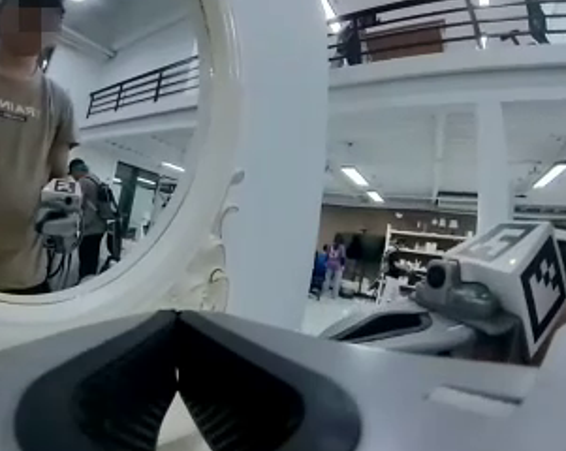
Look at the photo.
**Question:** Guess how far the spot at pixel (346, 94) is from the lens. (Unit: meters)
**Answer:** 3.099 m

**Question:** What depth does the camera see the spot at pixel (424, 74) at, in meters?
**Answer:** 2.671 m

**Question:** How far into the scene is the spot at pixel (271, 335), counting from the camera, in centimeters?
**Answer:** 9.4 cm

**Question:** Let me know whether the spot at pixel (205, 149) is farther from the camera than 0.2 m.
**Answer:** Yep

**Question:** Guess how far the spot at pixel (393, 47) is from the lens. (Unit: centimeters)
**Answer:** 293.3 cm

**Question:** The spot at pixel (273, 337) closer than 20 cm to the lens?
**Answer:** Yep

